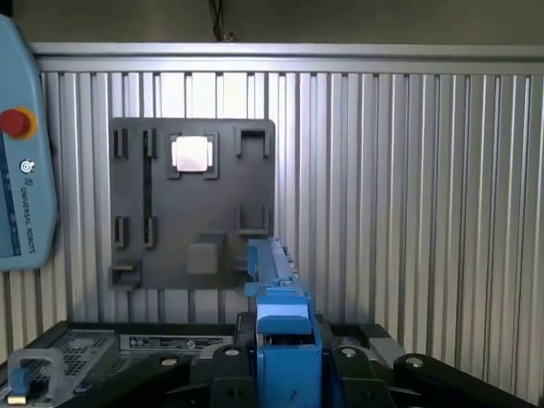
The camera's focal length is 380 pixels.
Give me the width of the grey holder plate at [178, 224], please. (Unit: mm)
205
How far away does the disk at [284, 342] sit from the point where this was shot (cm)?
11.9
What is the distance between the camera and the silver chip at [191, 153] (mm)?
453
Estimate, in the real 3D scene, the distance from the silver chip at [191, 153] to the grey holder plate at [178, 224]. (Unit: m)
0.091
